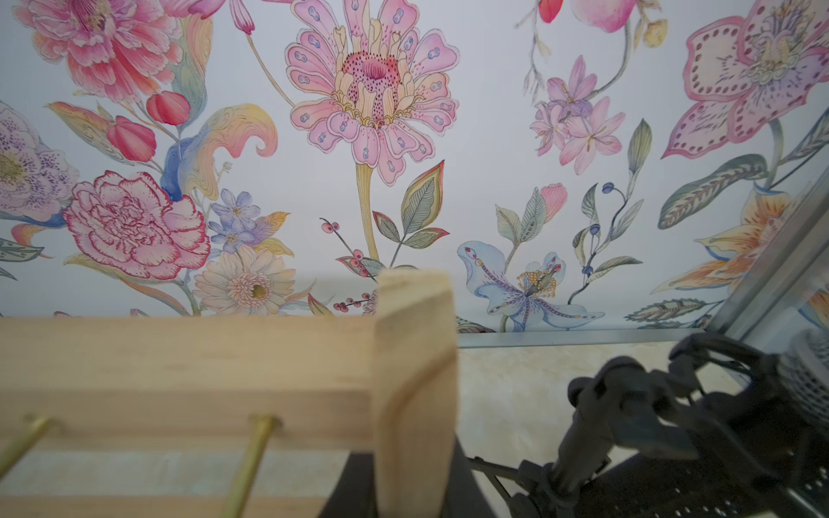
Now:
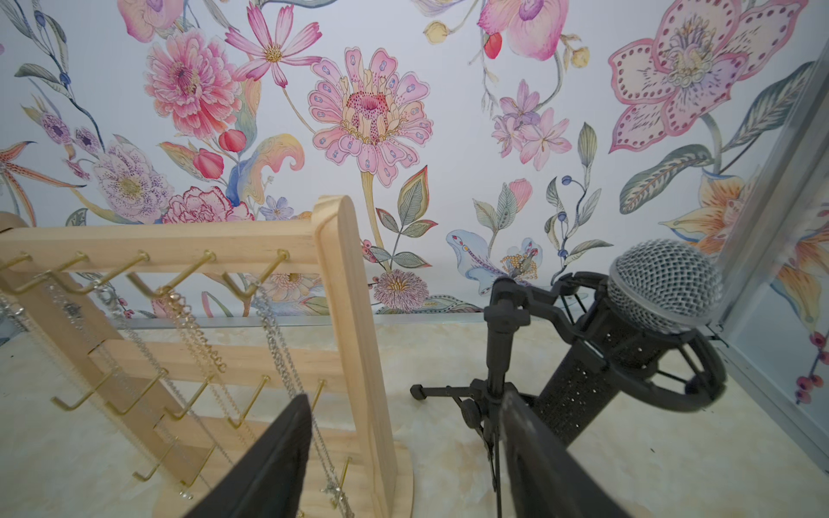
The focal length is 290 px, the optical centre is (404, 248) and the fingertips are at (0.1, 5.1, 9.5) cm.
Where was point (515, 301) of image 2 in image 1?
[649, 402]
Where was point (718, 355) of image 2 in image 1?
out of view
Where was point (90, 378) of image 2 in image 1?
out of view
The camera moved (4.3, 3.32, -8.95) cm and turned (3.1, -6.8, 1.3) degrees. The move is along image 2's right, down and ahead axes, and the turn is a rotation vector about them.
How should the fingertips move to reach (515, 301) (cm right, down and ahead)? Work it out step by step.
Match in image 1: (649, 402)
Lens distortion: small
With the camera's turn undone = (649, 402) rotated by (-3.1, 6.8, -1.3) degrees = (729, 437)
Parallax in x = 729 - 515 = 214 px
Pixels from centre = 729 - 404 = 325 px
Depth = (focal length * move right - pixels from centre * move ahead) / parallax = (290 * 4.3 - 325 * (-8.95)) / 214 = (1247 - (-2908.75)) / 214 = 4155.75 / 214 = 19.4 cm
Right of the camera ~ 7.4 cm
Down from the camera ~ 3.3 cm
From the fingertips = (right, down, depth) - fingertips = (7.4, 3.3, 19.4) - (0.1, 5.1, 9.5) = (7.3, -1.8, 9.9) cm
Between the fingers? no
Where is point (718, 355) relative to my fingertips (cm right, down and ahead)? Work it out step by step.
Match in image 1: out of view, so can't triangulate
Depth ~ 17.7 cm
Right of the camera ~ 19.2 cm
Down from the camera ~ 6.1 cm
From the fingertips = (right, down, depth) - fingertips = (19.2, 6.1, 17.7) - (0.1, 5.1, 9.5) = (19.1, 1.0, 8.2) cm
Between the fingers? no
